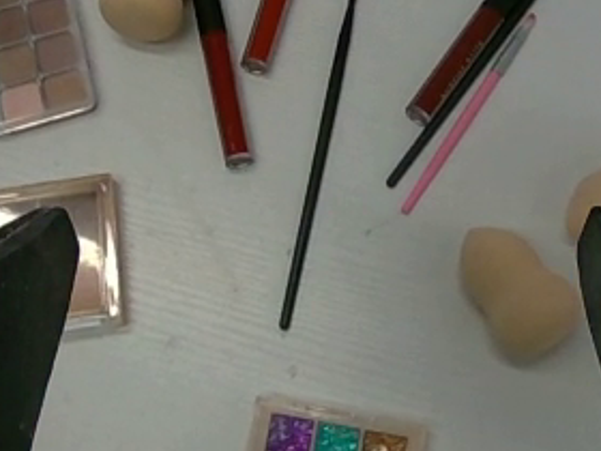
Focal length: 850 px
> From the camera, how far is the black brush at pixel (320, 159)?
38.3 cm
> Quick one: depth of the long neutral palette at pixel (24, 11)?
40.4 cm
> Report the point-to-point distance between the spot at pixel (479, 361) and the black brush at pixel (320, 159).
11.0 cm
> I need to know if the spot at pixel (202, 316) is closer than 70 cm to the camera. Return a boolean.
true
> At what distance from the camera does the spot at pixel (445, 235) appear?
37.5 cm
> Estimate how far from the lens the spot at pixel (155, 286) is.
37.4 cm
